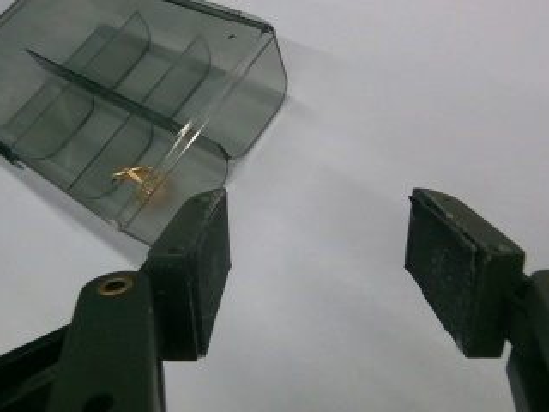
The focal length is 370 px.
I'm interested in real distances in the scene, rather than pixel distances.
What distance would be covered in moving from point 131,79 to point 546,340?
270mm

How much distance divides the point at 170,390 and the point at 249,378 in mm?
38

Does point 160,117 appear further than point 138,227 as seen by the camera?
Yes

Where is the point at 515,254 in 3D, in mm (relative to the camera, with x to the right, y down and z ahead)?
(46, 9, 68)

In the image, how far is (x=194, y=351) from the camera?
0.078 metres

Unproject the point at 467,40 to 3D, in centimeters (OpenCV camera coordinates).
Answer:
(11.4, -9.8, 21.2)

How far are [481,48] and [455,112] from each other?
4.7 centimetres

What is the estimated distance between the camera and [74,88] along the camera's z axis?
0.270 meters

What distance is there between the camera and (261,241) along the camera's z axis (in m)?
0.193

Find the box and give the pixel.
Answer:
(122, 110)

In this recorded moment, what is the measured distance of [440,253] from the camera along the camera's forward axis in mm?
85

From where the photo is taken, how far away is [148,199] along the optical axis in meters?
0.166

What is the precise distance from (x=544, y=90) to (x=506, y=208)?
73 millimetres

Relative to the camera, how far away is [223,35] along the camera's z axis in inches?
8.43

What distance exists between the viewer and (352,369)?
0.157 meters

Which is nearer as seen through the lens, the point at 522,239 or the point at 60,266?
the point at 522,239

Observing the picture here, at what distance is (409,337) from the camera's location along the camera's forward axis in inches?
6.17

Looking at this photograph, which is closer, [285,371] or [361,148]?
[285,371]
